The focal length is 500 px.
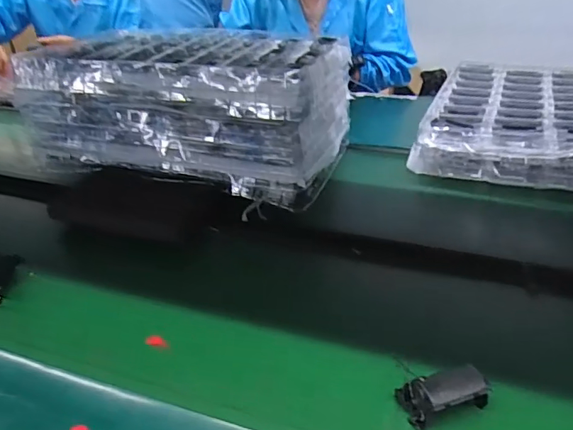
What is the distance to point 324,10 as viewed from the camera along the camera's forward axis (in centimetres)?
125.2

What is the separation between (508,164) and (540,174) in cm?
5.0

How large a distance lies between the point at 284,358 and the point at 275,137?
321mm

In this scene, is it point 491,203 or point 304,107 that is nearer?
point 304,107

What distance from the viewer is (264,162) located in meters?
0.732

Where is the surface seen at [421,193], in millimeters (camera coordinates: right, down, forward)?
(223, -36, 836)

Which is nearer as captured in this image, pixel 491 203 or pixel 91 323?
pixel 91 323

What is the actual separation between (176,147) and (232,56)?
0.554 feet

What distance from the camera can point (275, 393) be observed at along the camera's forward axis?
1.685 feet

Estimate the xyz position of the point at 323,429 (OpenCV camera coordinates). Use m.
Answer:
(0.034, 0.202, 0.476)

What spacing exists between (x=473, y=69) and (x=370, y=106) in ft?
1.007

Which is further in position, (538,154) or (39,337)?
(538,154)

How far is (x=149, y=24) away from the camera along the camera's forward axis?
145.7 centimetres

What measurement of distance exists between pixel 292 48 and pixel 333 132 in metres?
0.161

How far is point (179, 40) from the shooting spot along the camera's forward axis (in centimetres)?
89.7

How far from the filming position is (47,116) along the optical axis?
810mm

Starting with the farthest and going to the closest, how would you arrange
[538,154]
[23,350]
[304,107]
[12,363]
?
[538,154], [304,107], [23,350], [12,363]

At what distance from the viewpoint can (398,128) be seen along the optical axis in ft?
4.389

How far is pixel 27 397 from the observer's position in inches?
18.65

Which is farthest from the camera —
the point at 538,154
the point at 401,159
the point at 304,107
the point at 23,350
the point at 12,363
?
the point at 401,159

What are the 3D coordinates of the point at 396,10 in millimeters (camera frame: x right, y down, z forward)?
(273, -506, 1255)

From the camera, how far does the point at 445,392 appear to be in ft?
1.420

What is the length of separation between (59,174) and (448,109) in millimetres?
698
